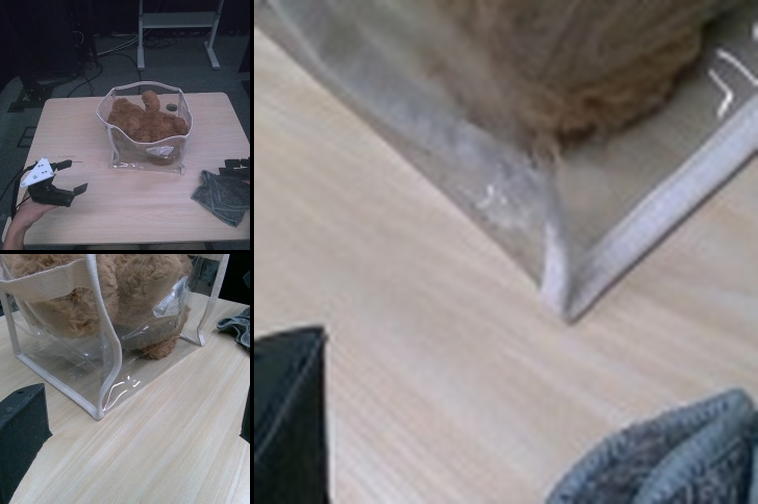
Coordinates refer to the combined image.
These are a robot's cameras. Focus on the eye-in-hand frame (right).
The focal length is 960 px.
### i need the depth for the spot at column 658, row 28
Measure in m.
0.246 metres

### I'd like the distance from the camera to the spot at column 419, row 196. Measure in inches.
11.5 inches

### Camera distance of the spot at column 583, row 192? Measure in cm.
26.5 centimetres

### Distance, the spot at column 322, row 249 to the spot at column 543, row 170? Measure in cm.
7.4 centimetres

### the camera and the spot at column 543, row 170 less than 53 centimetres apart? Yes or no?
Yes

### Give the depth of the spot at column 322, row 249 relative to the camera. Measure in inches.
11.7 inches

